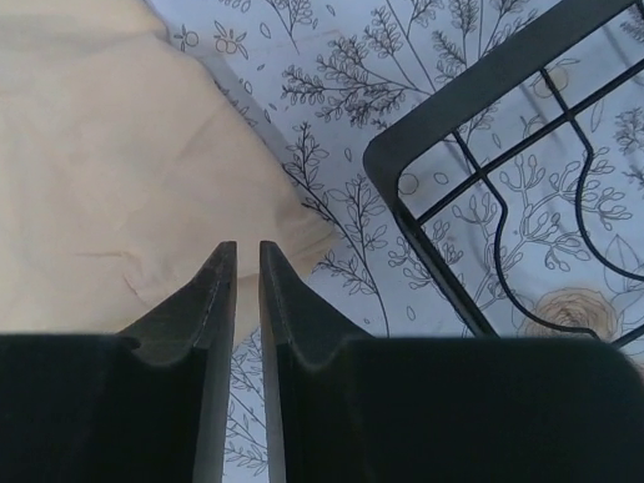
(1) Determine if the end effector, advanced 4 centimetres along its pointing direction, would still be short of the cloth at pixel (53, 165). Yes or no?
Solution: yes
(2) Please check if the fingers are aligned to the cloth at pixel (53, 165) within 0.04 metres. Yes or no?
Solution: no
